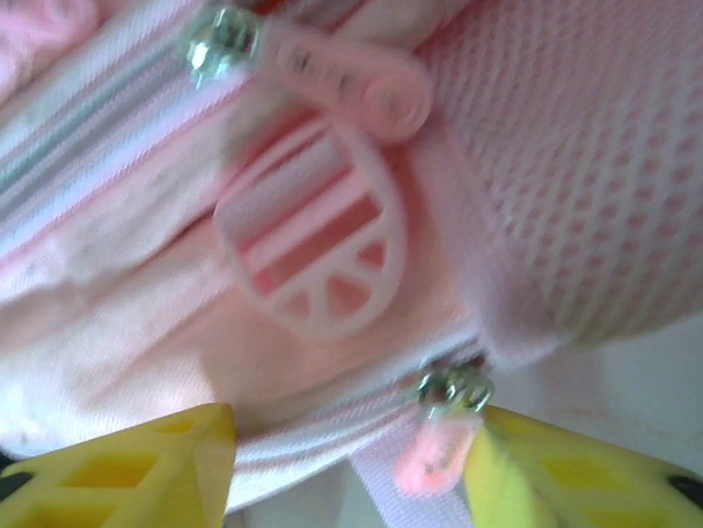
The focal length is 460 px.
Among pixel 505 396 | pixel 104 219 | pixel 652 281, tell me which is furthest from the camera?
pixel 505 396

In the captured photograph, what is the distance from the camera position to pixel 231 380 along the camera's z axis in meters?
0.09

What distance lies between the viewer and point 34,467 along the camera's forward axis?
0.07 m

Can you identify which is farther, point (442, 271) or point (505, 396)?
point (505, 396)

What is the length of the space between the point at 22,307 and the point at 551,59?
123mm

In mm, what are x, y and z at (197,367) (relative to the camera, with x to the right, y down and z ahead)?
(-31, 21, 92)

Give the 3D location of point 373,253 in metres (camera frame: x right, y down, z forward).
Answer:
(0.004, -0.002, 0.080)

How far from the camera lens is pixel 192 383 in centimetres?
9.2

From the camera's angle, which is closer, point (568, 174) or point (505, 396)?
point (568, 174)

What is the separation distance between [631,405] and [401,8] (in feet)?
0.38

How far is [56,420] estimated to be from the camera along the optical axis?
0.10 metres

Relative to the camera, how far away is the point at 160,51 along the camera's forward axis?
0.08 metres

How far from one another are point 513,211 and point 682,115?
2.8cm

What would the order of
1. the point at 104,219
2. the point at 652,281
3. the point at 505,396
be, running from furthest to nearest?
the point at 505,396 → the point at 104,219 → the point at 652,281

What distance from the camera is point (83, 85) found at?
3.31 inches

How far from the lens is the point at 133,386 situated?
3.77 inches

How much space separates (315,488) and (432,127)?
170mm

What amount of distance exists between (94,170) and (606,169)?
0.10m

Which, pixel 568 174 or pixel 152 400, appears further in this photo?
pixel 152 400

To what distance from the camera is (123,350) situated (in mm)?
96

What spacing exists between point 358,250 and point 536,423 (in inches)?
1.74

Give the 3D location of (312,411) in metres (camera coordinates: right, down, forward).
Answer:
(-0.008, 0.029, 0.089)

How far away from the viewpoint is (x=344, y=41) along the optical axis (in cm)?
8.0
